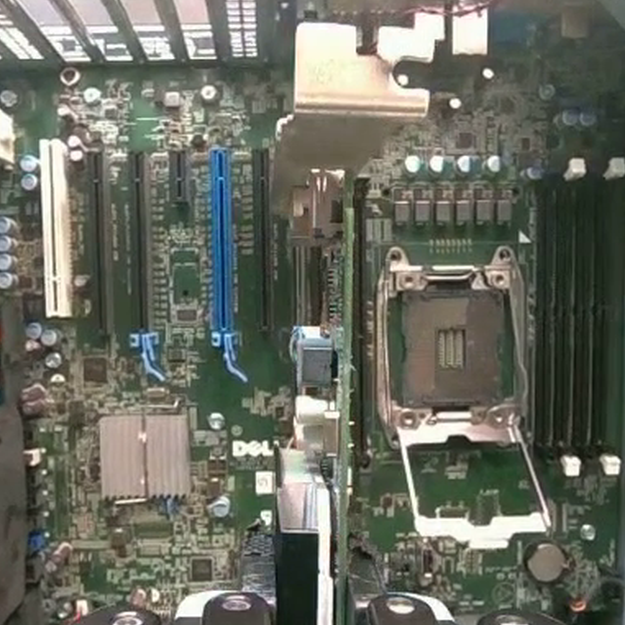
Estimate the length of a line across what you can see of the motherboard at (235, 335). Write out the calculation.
True size: about 30.4 cm
Opposite edges: (27, 352), (619, 306)
Size in pixels = sqrt((619 - 27)^2 + (352 - 306)^2) = 594 px
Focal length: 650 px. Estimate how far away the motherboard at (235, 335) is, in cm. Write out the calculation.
Depth = focal length * true size / size in pixels = 650 * 30.4 / 594 = 33.3 cm
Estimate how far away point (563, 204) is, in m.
0.328
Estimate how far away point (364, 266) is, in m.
0.329
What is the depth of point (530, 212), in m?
0.330
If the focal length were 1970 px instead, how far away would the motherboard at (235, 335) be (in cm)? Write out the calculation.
Depth = focal length * true size / size in pixels = 1970 * 30.4 / 594 = 100.8 cm
